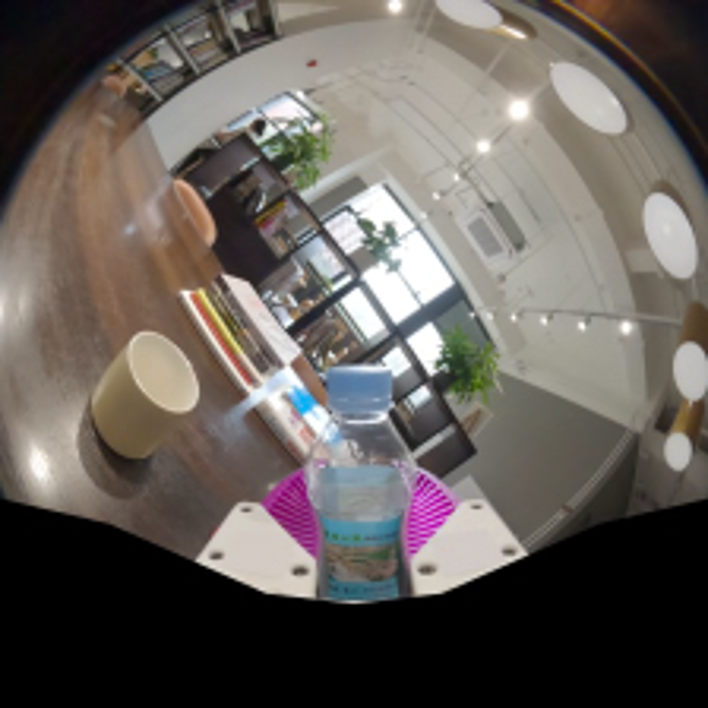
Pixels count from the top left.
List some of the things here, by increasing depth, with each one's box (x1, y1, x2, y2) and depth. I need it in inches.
1. beige cup: [92, 332, 199, 458]; 6.3 in
2. book: [177, 291, 250, 395]; 17.6 in
3. book: [205, 284, 272, 376]; 20.1 in
4. book: [256, 379, 329, 461]; 21.4 in
5. book: [215, 275, 300, 367]; 22.3 in
6. orange chair: [174, 180, 218, 247]; 31.9 in
7. green potted plant: [266, 114, 335, 190]; 59.2 in
8. green potted plant: [357, 218, 401, 272]; 70.0 in
9. green potted plant: [436, 326, 499, 405]; 73.6 in
10. white ceiling air conditioner: [455, 212, 515, 272]; 128.6 in

